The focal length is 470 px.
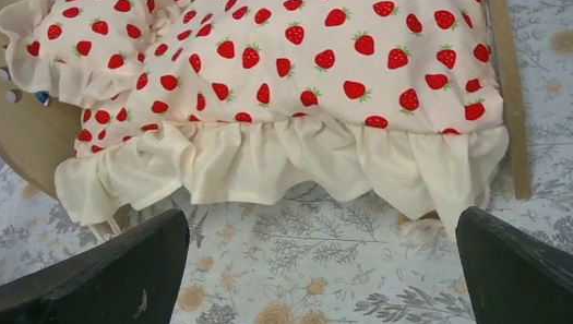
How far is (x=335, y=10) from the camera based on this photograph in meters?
0.38

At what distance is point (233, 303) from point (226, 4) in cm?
29.5

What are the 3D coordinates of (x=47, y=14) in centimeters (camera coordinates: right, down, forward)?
(-25.8, -16.0, 53.0)

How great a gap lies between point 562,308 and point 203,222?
51.3 cm

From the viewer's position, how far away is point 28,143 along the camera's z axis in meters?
0.52

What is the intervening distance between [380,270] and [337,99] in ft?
0.58

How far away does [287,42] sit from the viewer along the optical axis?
379 mm

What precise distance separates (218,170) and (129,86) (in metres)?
0.14

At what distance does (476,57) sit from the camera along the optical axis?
36.6cm

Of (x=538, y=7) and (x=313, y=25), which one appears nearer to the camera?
(x=313, y=25)

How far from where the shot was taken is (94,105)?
20.37 inches

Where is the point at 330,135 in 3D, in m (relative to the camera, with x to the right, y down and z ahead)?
(0.037, -0.022, 0.394)

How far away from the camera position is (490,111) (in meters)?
0.33

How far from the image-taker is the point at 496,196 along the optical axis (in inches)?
16.91

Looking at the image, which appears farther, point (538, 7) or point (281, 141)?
point (538, 7)

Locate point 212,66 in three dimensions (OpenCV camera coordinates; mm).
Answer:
(-63, -83, 414)

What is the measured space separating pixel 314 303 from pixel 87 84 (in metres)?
0.33

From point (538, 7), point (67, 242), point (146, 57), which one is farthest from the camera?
point (67, 242)

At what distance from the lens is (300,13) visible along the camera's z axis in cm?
38.5

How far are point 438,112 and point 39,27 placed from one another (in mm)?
428

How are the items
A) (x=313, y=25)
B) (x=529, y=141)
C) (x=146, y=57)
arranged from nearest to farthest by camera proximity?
(x=313, y=25)
(x=529, y=141)
(x=146, y=57)

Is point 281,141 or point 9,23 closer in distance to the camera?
point 281,141

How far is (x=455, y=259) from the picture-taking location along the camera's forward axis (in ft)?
1.36
